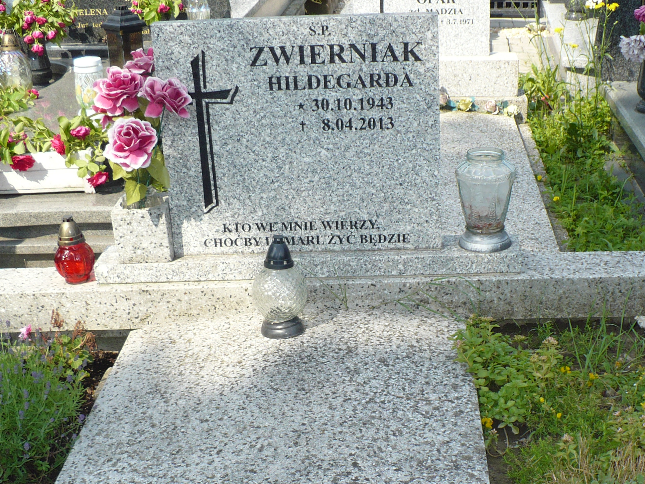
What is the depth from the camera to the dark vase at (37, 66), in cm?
456.7
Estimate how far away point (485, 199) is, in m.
2.529
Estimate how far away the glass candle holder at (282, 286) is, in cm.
254.6
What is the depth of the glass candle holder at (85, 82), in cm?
397.0
